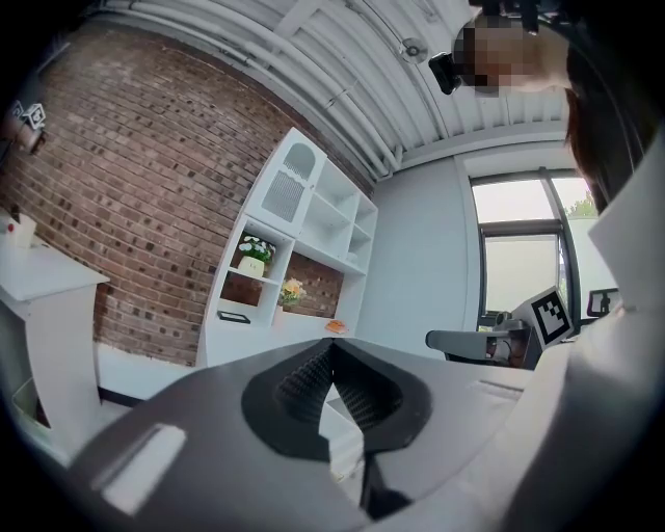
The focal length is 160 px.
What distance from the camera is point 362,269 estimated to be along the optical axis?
1.256 m

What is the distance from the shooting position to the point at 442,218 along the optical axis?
1.306 metres

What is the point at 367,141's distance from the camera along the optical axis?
1.587 m

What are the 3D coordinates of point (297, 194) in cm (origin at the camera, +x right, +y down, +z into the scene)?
(-20.4, -38.8, 83.3)

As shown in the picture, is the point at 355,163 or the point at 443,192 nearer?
the point at 443,192

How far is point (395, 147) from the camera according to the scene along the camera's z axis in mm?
1710

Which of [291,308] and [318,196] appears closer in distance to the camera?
[318,196]

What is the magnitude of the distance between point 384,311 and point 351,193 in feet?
3.643

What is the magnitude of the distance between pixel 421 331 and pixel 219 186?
5.885ft

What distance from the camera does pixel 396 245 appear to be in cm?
155.3

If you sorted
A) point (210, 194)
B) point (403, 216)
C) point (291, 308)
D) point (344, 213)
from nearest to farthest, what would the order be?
point (210, 194) < point (291, 308) < point (344, 213) < point (403, 216)

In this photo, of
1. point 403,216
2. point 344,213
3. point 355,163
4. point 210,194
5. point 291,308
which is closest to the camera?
point 210,194

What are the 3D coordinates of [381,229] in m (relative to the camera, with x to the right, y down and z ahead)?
(0.553, -0.396, 1.746)

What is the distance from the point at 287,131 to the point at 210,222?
1.021 meters

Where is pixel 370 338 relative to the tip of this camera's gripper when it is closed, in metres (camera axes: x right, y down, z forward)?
(0.341, 0.664, 1.287)

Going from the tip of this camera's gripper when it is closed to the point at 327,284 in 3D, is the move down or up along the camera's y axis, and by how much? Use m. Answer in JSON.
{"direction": "down", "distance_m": 0.139}

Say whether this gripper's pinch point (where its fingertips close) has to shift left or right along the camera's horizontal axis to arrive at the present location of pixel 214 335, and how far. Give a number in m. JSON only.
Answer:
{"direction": "left", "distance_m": 0.430}

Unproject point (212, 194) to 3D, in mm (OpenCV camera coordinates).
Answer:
(-734, -415, 767)

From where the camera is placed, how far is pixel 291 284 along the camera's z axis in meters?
0.867

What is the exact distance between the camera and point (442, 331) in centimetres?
17.3

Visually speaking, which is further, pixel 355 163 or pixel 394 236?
pixel 355 163

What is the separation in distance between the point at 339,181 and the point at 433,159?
1340mm

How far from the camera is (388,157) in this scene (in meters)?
1.459

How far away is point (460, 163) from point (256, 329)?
7.666ft

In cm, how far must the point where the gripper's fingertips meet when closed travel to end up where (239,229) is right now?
70.9

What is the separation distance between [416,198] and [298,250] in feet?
4.634

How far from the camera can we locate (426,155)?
148.9 cm
